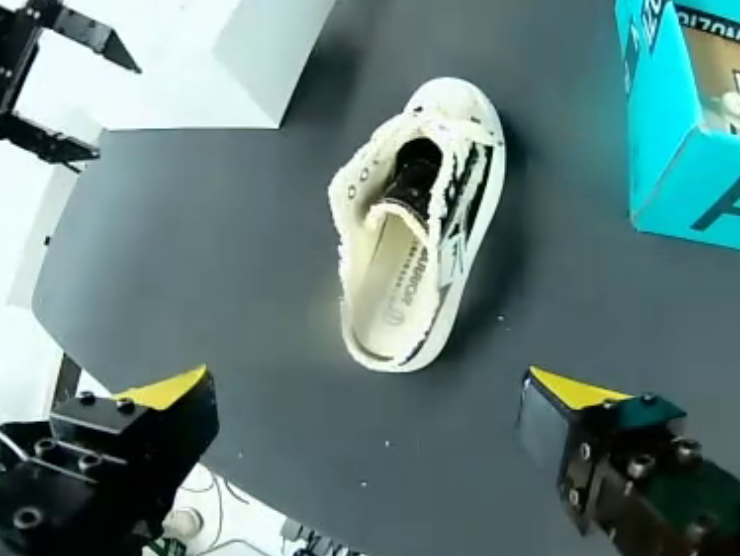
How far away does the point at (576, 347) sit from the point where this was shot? 29.9 cm or so.
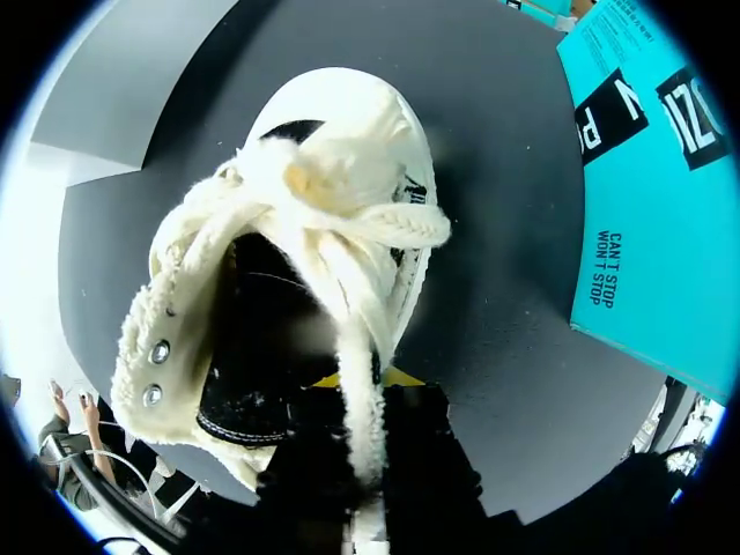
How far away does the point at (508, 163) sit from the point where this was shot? 12.4 cm or so.
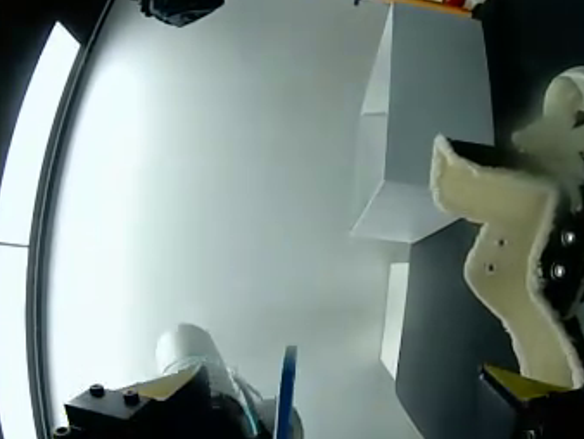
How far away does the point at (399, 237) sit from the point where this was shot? 69.7 cm or so.
